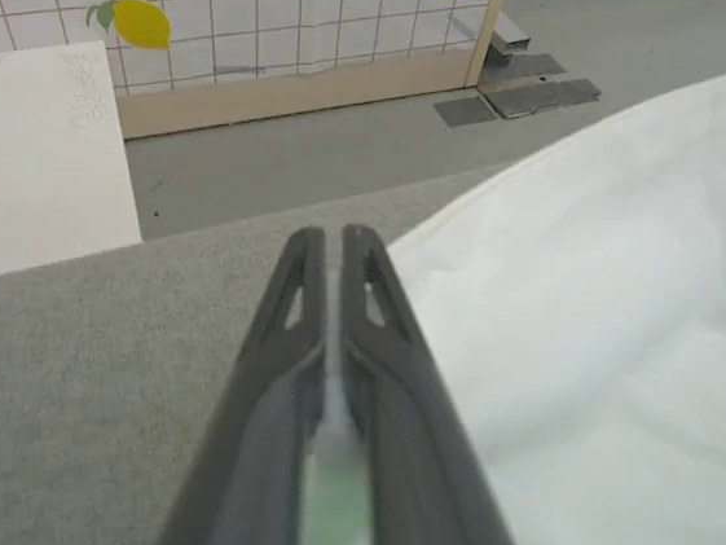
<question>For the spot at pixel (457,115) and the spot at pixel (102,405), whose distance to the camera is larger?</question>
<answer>the spot at pixel (457,115)</answer>
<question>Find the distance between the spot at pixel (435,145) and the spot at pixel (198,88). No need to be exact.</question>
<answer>~30 cm</answer>
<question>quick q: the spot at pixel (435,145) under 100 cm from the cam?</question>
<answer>yes</answer>
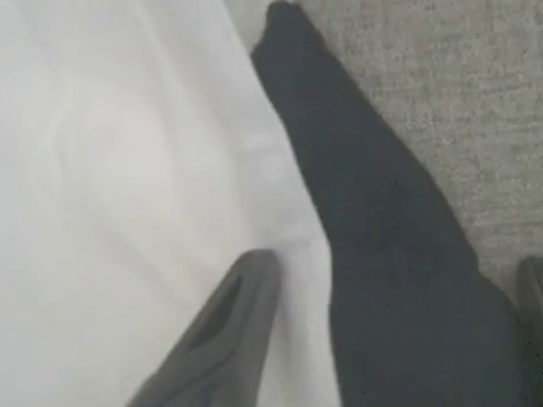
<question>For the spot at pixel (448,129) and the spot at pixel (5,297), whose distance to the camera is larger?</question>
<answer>the spot at pixel (5,297)</answer>
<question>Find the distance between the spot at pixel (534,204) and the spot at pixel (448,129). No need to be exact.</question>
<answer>~2 cm</answer>
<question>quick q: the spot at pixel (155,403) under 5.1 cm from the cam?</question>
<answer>no</answer>
